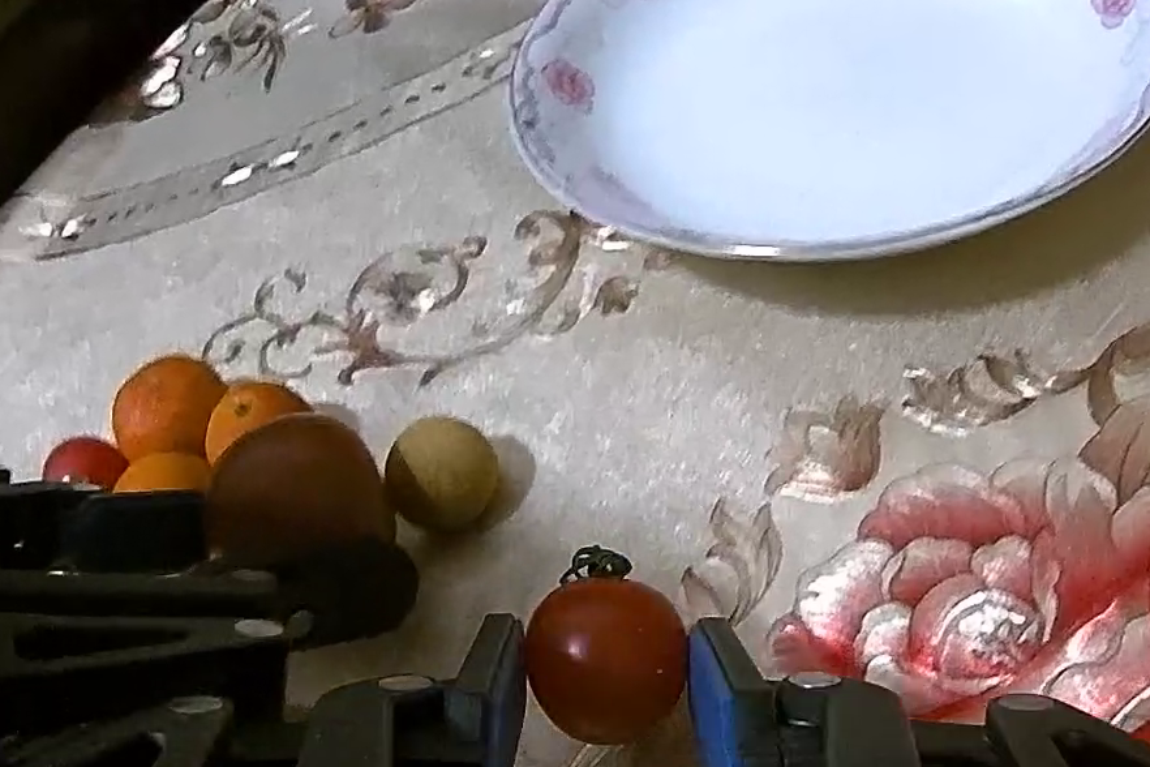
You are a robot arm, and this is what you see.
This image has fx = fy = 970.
> What's the grasp width for the small red tomato at pixel (606,655)?
25 mm
> The white flowered plate at pixel (859,54) — depth?
1. 260 mm
2. 396 mm
1.
> Can you tell how far the small red tomato at pixel (606,655) is from the camera?
1. 62 mm
2. 135 mm
3. 29 mm
4. 295 mm
2.
